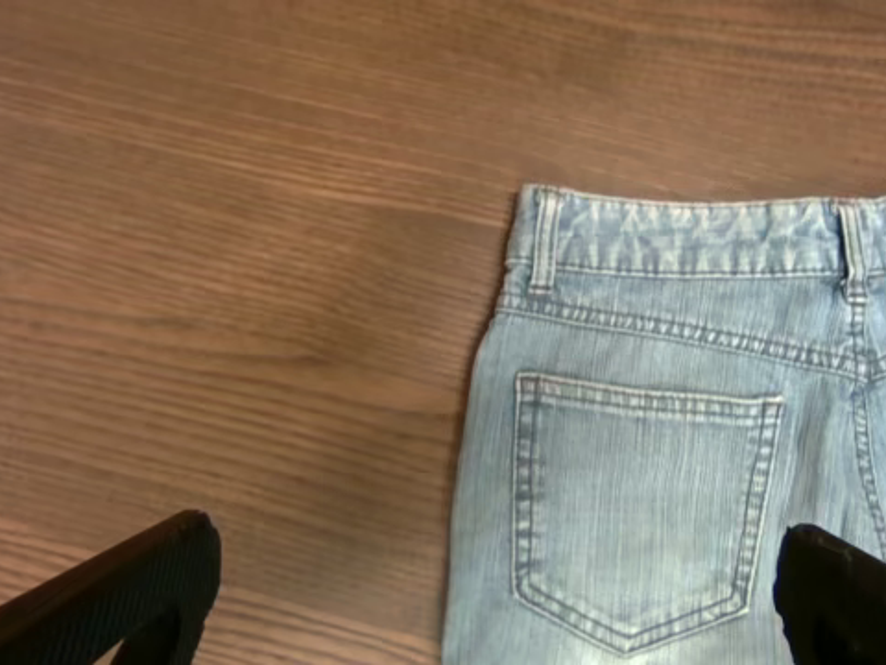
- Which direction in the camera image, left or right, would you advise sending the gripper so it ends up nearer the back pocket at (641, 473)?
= right
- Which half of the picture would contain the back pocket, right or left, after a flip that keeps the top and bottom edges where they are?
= left
